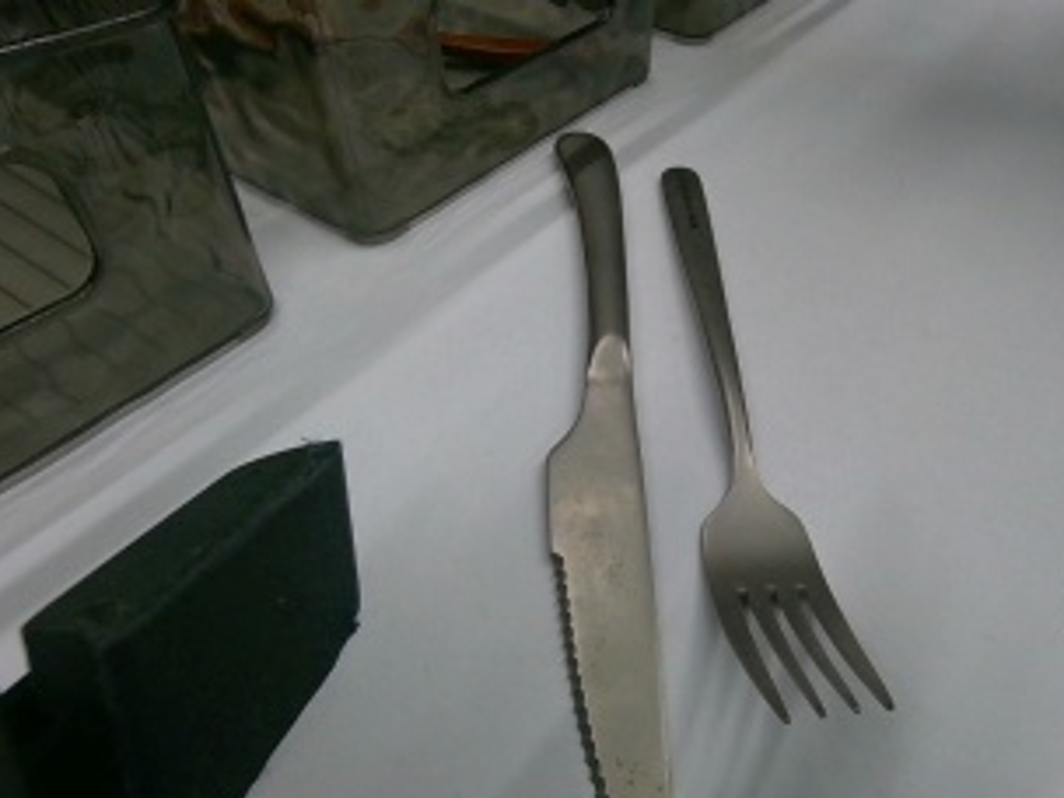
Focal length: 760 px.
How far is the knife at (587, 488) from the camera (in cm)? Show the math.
Physical span ≈ 2.0 cm
Endpoints: (550, 492), (641, 484)
Span in pixels = sqrt((641 - 550)^2 + (492 - 484)^2) = 91 px
Distance = focal length * physical span / span in pixels = 760 * 2.0 / 91 = 16.7 cm
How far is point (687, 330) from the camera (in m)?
0.204
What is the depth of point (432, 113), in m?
0.213
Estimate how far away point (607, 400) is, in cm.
18.3
